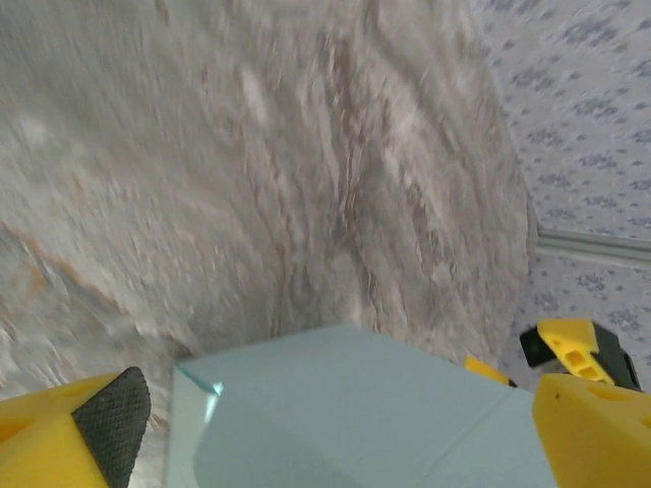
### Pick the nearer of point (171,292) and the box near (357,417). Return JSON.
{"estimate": "box near (357,417)"}

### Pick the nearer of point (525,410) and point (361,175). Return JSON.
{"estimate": "point (525,410)"}

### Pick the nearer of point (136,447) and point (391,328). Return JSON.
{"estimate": "point (136,447)"}

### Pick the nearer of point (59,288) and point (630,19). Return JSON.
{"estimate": "point (59,288)"}

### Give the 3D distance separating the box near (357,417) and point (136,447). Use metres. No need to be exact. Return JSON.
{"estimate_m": 0.12}

